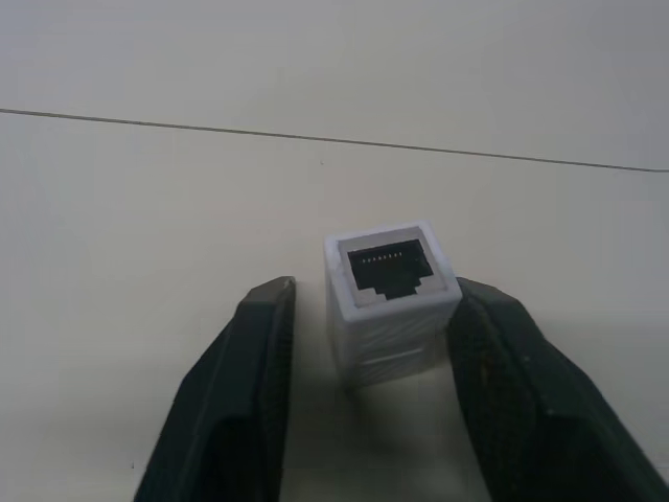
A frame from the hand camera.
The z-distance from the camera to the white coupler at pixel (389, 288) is 8.2 cm.
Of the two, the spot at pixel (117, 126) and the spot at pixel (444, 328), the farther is the spot at pixel (117, 126).
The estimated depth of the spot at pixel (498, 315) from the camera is 8.0 cm.
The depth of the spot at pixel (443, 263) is 8.5 cm.
